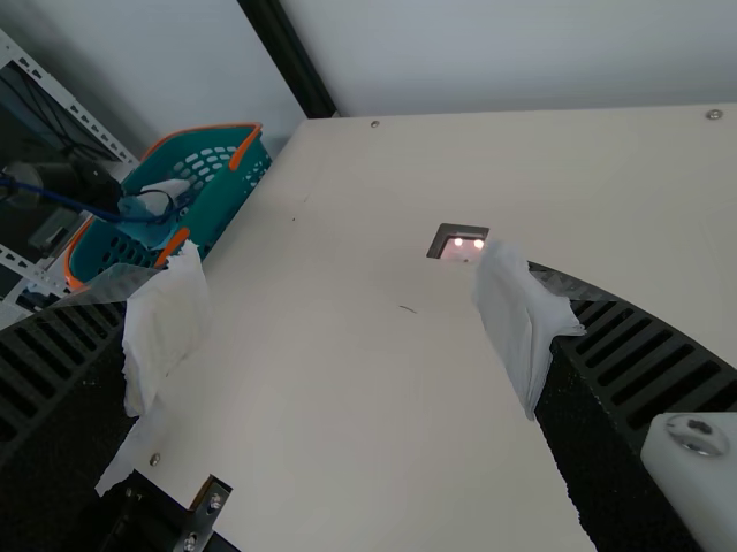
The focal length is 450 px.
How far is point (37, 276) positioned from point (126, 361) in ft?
4.018

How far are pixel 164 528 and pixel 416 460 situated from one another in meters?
0.284

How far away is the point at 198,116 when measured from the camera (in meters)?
1.066

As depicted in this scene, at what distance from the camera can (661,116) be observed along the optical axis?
1.649 feet

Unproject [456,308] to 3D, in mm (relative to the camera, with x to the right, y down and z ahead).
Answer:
(91, 35, 475)

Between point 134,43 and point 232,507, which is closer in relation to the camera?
point 232,507

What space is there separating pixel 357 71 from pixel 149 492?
656 mm

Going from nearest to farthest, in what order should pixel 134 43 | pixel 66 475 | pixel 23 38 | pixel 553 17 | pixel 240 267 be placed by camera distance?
pixel 66 475 < pixel 553 17 < pixel 240 267 < pixel 134 43 < pixel 23 38

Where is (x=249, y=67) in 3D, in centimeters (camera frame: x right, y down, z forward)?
(-22.3, -38.7, 83.4)

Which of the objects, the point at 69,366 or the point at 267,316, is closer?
the point at 69,366

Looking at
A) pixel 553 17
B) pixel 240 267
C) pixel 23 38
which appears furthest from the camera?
pixel 23 38

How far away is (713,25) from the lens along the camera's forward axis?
18.15 inches

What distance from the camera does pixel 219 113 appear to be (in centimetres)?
101.2

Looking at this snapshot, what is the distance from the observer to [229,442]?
19.48 inches

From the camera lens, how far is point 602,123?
53.0 centimetres

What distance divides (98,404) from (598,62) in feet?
2.064

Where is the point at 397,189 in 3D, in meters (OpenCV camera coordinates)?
(0.038, -0.116, 0.612)

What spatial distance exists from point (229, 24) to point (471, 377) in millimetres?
709

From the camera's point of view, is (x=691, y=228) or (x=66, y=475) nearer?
(x=66, y=475)

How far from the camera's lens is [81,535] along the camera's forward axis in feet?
1.624

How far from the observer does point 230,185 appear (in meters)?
0.728

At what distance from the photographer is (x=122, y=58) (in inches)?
39.49

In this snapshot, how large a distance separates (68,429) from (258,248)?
1.985 feet
